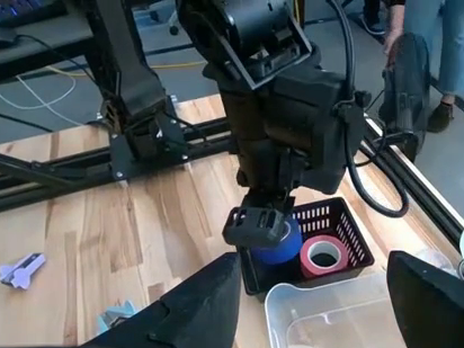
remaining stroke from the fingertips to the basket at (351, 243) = 33 centimetres
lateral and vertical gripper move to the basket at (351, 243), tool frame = Right: 7 centimetres / down: 16 centimetres
